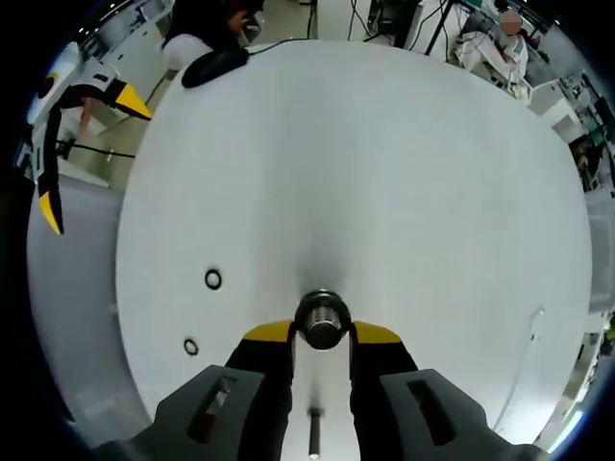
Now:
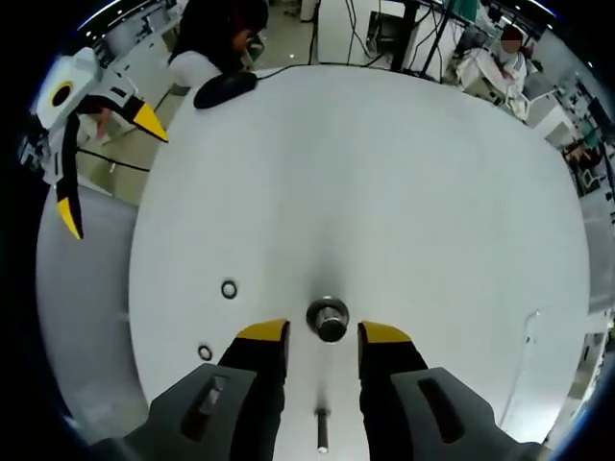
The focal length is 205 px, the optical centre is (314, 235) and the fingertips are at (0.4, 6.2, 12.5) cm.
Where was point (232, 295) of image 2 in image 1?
[216, 285]
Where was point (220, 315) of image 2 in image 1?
[205, 306]
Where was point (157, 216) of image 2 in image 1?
[142, 203]
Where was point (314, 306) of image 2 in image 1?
[307, 304]
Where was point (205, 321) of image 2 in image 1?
[191, 313]
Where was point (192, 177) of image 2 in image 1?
[179, 158]
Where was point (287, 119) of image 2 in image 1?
[282, 94]
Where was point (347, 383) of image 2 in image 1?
[340, 382]
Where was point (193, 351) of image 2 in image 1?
[180, 344]
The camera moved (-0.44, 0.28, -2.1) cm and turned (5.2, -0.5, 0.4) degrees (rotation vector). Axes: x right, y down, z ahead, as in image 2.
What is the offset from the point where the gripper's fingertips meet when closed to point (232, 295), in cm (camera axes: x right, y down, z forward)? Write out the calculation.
Same point in image 1: (216, 285)
Lens distortion: too large to triangulate
Depth: about 18.1 cm
Right of the camera: about -8.0 cm
Down from the camera: about 5.8 cm
From the fingertips = (right, down, depth) - fingertips = (-8.0, 5.8, 18.1) - (0.4, 6.2, 12.5) = (-8.4, -0.4, 5.6) cm
Would the fingertips close on that exact spot? no
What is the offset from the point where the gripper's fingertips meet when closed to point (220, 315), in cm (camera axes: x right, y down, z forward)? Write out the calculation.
Same point in image 1: (205, 306)
Lens distortion: too large to triangulate
Depth: about 17.6 cm
Right of the camera: about -9.3 cm
Down from the camera: about 7.9 cm
From the fingertips = (right, down, depth) - fingertips = (-9.3, 7.9, 17.6) - (0.4, 6.2, 12.5) = (-9.7, 1.7, 5.1) cm
Would the fingertips close on that exact spot? no
